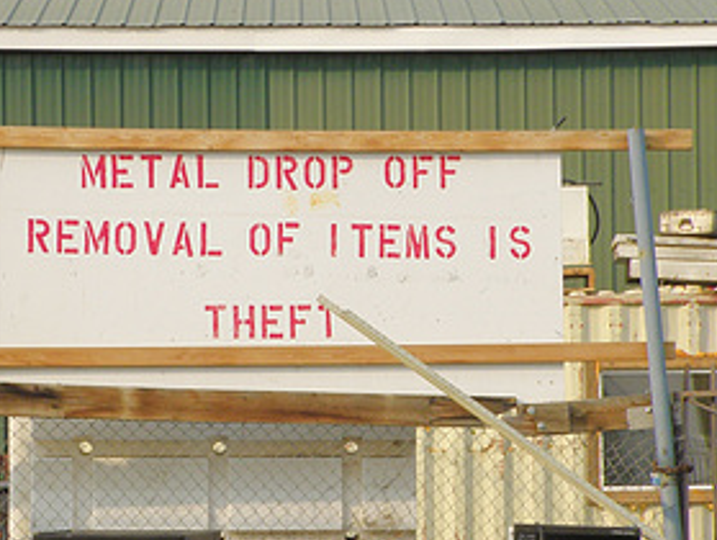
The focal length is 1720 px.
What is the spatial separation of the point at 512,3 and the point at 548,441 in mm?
5574

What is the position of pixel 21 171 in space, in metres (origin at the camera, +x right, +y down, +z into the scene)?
(-1.82, -0.53, 9.50)

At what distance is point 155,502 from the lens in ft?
31.9

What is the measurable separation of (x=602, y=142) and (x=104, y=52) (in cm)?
785

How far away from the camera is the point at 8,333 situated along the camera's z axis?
370 inches

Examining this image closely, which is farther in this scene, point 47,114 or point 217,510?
point 47,114

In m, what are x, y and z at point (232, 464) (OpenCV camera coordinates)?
(-0.72, 1.11, 9.87)

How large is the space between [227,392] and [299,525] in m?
1.09

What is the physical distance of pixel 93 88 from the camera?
1625cm

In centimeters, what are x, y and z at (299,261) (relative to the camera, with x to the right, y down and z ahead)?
(-32, -5, 950)

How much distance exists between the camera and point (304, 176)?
9569 mm

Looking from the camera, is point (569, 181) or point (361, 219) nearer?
point (361, 219)

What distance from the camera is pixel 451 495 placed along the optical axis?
13.7m

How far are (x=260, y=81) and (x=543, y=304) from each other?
23.8 feet

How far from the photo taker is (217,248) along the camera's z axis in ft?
31.2

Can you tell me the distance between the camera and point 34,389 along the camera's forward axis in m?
8.96

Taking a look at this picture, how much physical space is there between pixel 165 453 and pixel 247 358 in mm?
845

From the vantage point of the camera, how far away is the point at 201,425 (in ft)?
32.5

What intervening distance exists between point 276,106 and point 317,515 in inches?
279

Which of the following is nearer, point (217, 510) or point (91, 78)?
point (217, 510)

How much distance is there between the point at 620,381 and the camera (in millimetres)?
14723
